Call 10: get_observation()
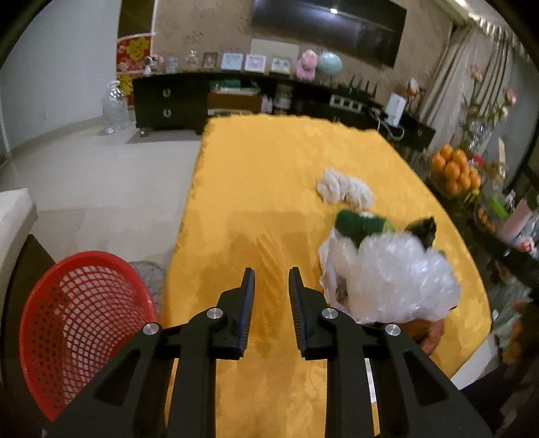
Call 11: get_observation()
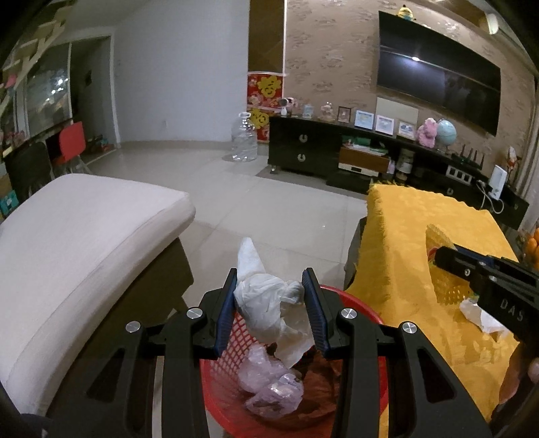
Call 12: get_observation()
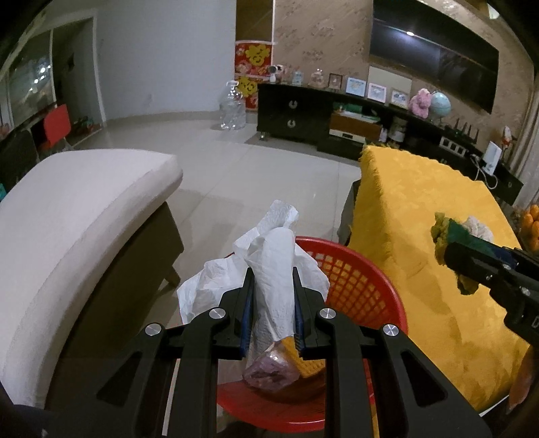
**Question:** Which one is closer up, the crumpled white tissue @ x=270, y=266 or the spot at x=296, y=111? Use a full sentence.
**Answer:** Of the crumpled white tissue @ x=270, y=266 and the spot at x=296, y=111, the lower depth value goes to the crumpled white tissue @ x=270, y=266.

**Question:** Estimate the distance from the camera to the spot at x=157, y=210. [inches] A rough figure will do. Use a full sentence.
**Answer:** The camera's distance to the spot at x=157, y=210 comes out to 16 inches.

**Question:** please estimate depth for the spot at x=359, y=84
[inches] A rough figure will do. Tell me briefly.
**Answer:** The depth of the spot at x=359, y=84 is 41 inches.

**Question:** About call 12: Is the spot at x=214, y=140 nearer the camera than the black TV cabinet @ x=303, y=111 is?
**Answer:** No

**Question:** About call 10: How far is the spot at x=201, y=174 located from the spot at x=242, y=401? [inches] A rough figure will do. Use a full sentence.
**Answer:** The spot at x=201, y=174 and the spot at x=242, y=401 sit about 12 inches from each other.

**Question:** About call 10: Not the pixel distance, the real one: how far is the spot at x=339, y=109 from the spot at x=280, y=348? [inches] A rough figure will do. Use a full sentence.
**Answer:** The Euclidean distance from the spot at x=339, y=109 to the spot at x=280, y=348 measures 55 inches.

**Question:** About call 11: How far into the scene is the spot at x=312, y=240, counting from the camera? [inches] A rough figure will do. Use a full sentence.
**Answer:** From the look of it, the spot at x=312, y=240 is 37 inches from the camera.

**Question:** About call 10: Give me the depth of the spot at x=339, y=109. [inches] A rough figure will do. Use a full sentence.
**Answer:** The camera is separated from the spot at x=339, y=109 by 46 inches.

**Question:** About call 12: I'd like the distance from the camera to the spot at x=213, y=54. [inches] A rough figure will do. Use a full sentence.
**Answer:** Along the camera's viewing axis, the spot at x=213, y=54 is 55 inches out.

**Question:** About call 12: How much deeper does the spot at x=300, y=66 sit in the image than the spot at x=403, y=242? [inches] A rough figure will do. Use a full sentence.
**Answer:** Subtracting the depth of the spot at x=403, y=242 from that of the spot at x=300, y=66 gives 42 inches.

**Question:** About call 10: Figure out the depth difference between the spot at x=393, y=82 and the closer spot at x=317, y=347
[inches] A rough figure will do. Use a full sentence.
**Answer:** The range offset of the spot at x=393, y=82 beyond the spot at x=317, y=347 is 51 inches.

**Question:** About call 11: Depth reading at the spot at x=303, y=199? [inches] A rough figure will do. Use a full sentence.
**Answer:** The image puts the spot at x=303, y=199 at a depth of 49 inches.

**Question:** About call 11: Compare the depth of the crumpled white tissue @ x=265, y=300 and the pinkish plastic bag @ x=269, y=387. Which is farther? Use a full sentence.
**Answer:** Measured from the camera, the farther of the crumpled white tissue @ x=265, y=300 and the pinkish plastic bag @ x=269, y=387 is the pinkish plastic bag.

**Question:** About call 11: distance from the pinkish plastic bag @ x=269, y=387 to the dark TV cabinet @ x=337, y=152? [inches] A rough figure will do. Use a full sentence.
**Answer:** The real-world distance between the pinkish plastic bag @ x=269, y=387 and the dark TV cabinet @ x=337, y=152 is approximately 53 inches.

